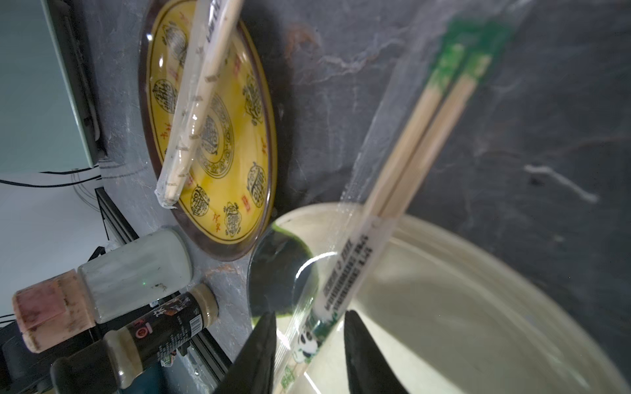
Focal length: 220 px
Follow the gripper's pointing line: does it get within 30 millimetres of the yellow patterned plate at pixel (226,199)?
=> no
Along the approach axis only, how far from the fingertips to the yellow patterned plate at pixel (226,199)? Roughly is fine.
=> approximately 7 centimetres
